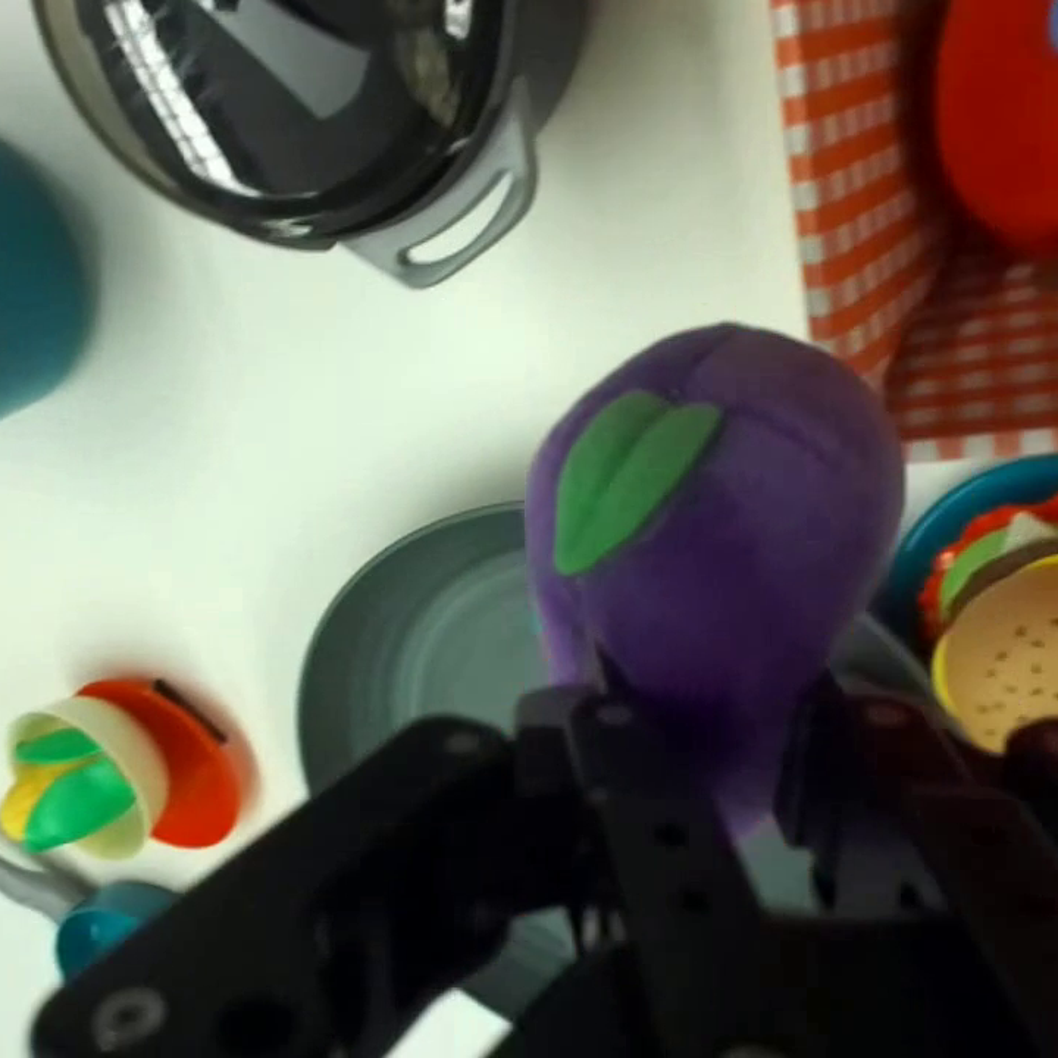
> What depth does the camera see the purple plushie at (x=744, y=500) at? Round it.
From where the picture was taken, the purple plushie at (x=744, y=500) is about 13 centimeters away.
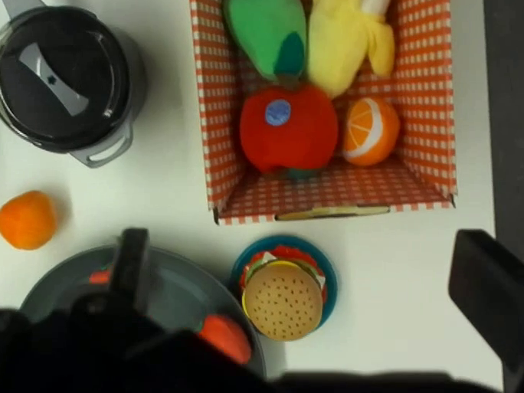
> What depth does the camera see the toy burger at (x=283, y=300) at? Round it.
From where the picture was taken, the toy burger at (x=283, y=300) is about 48 centimeters away.
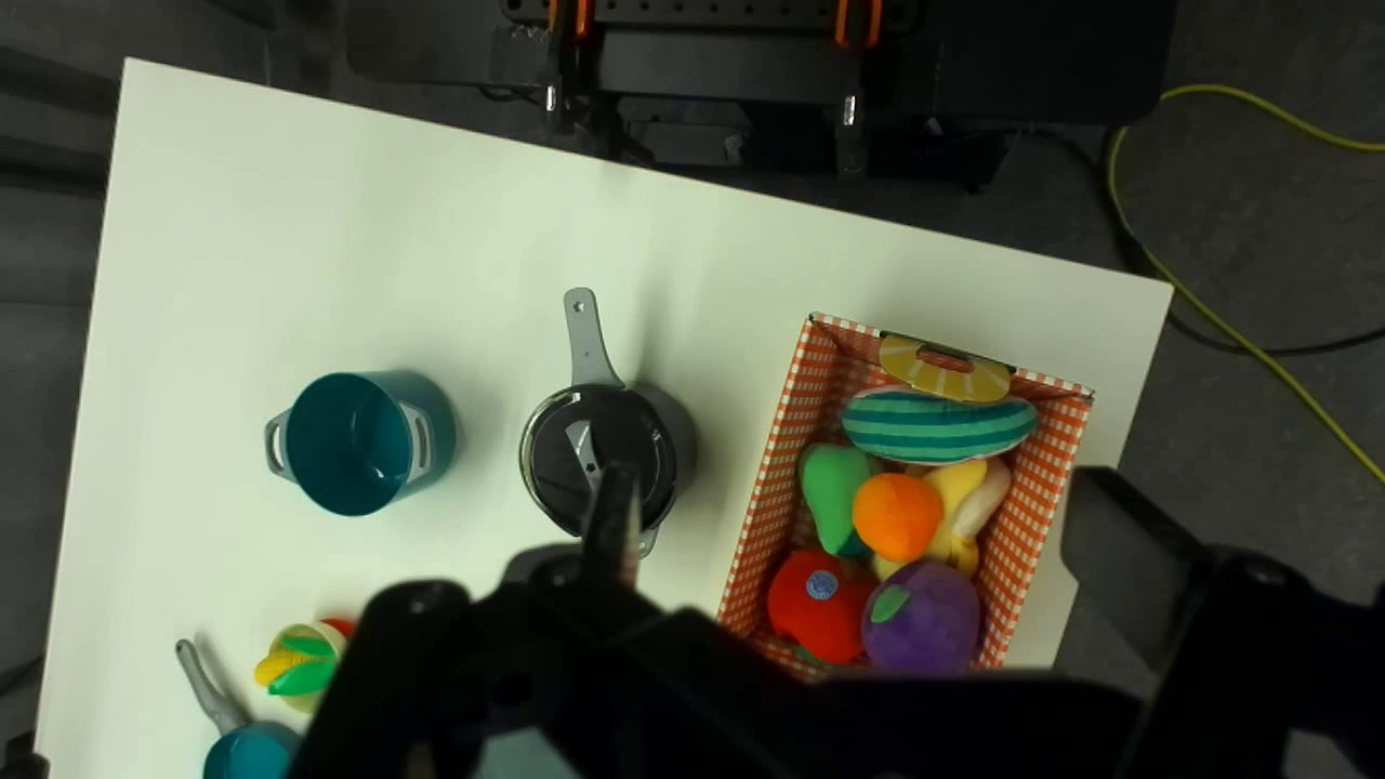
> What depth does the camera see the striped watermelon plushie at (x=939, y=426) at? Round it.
From where the picture was taken, the striped watermelon plushie at (x=939, y=426) is about 48 centimeters away.
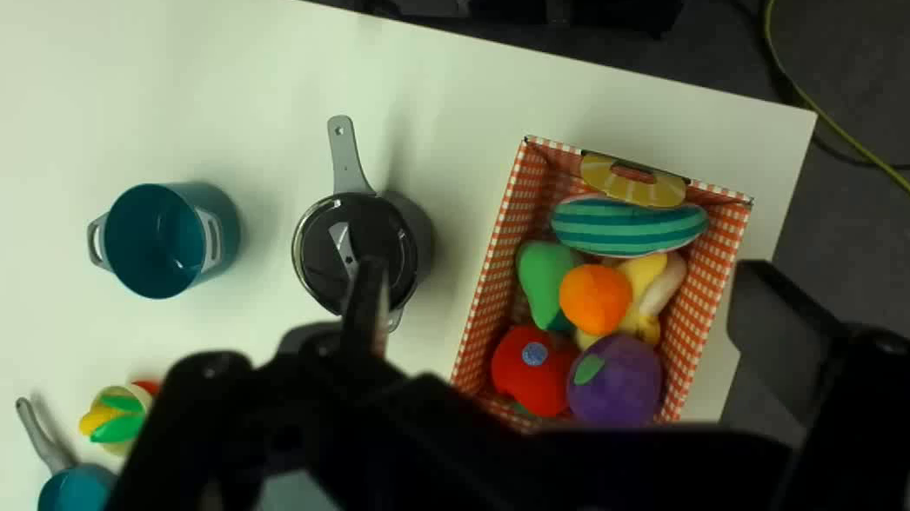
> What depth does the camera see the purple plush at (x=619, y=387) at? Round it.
From where the picture was taken, the purple plush at (x=619, y=387) is about 49 centimeters away.
